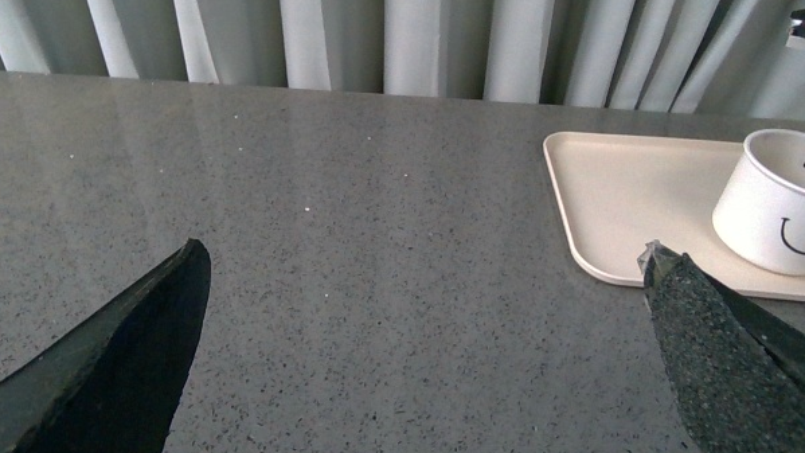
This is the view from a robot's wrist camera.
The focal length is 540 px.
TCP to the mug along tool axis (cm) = 23.9
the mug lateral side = right
